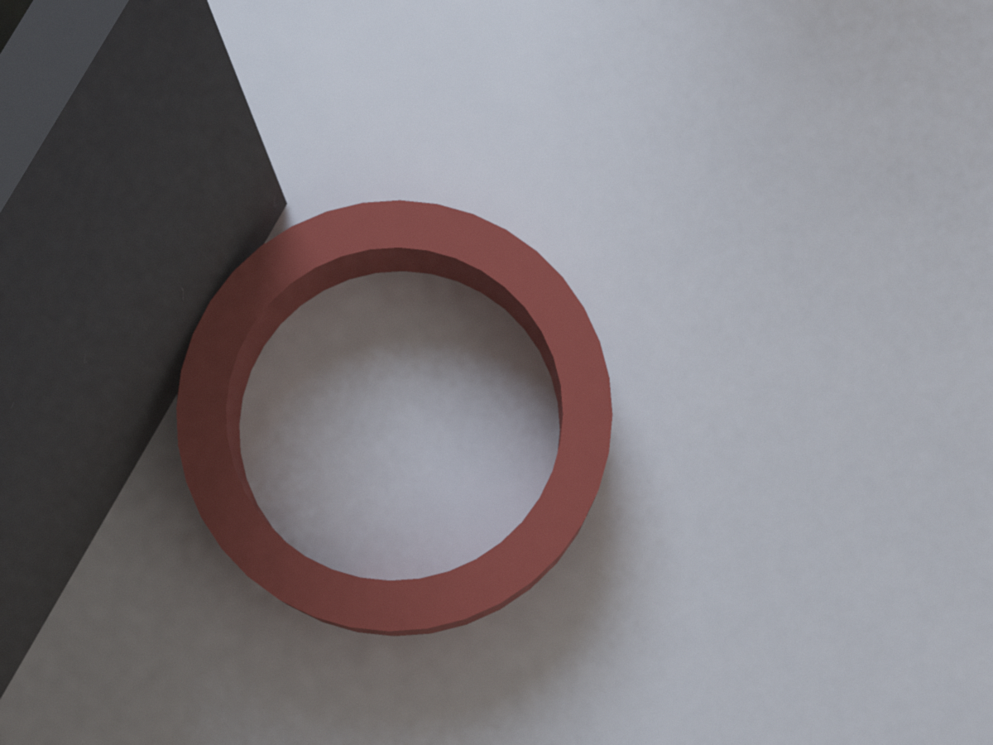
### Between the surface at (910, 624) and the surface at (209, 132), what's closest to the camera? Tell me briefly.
Looks like the surface at (209, 132).

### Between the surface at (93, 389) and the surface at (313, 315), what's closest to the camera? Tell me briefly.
Looks like the surface at (93, 389).

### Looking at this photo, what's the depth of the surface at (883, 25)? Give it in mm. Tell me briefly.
Roughly 488 millimetres from the viewpoint.

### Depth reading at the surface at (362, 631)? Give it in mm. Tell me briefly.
That's 452 millimetres.

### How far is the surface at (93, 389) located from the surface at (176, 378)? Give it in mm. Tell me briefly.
About 62 millimetres.

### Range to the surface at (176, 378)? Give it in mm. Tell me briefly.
The surface at (176, 378) sits about 464 millimetres away.

